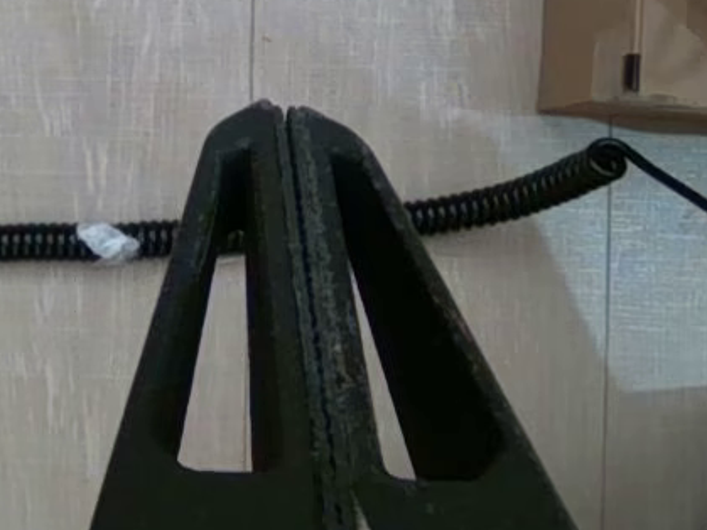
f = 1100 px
What's the camera's distance to the point at (537, 404)?
(A) 0.136 metres (B) 0.231 metres (C) 0.661 metres (D) 0.391 metres
C
distance camera the point at (669, 59)
(A) 0.963 metres (B) 0.659 metres (C) 1.407 metres (D) 2.055 metres
B
The point at (623, 70) and the point at (669, 71): which of them is farther from the lens?
(A) the point at (623, 70) (B) the point at (669, 71)
B
Roughly how far is the point at (669, 59) from the point at (623, 70) in the actual scene?
(A) 0.061 metres (B) 0.110 metres (C) 0.034 metres (D) 0.019 metres
B
Could you estimate how far the point at (464, 16) is from the camera?
(A) 1.319 metres (B) 0.643 metres
B
What's the z-distance of the point at (586, 368) from the camera?
(A) 0.187 metres (B) 0.665 metres (C) 0.353 metres
B
the camera and the point at (113, 24) less than 1 metre apart?
(A) No (B) Yes
B
